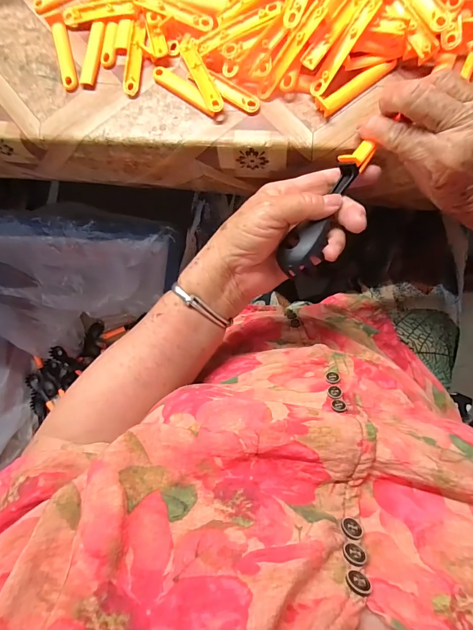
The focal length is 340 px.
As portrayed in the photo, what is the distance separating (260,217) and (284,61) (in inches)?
5.86

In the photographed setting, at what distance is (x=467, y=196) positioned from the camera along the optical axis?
234 millimetres

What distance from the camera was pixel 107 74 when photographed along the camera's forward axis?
0.33 metres

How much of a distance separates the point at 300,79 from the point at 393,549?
351 mm

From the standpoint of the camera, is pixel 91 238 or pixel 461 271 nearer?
pixel 461 271

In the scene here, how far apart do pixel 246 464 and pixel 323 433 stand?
4.8 cm

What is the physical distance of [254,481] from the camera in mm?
195

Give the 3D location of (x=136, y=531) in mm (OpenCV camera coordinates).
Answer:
(-50, 108, 170)

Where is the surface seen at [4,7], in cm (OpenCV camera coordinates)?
(-23.7, -31.5, 34.8)

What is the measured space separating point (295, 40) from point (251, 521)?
1.155ft

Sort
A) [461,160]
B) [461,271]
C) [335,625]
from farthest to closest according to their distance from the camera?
[461,271], [461,160], [335,625]

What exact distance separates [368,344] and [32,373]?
1015 mm

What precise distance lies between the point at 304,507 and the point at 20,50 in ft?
1.56

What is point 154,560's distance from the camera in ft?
0.54

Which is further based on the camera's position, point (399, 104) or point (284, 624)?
point (399, 104)

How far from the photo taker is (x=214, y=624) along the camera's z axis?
138 mm

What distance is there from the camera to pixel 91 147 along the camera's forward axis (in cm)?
32.9

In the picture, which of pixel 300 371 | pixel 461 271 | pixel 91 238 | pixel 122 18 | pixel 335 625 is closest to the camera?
pixel 335 625

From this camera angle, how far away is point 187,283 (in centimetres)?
27.9

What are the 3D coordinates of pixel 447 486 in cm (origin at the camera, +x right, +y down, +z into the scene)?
(11.6, 9.4, 18.7)

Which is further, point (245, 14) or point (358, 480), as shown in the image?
point (245, 14)

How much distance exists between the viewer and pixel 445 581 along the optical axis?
0.16 metres

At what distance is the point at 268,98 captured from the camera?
11.92 inches
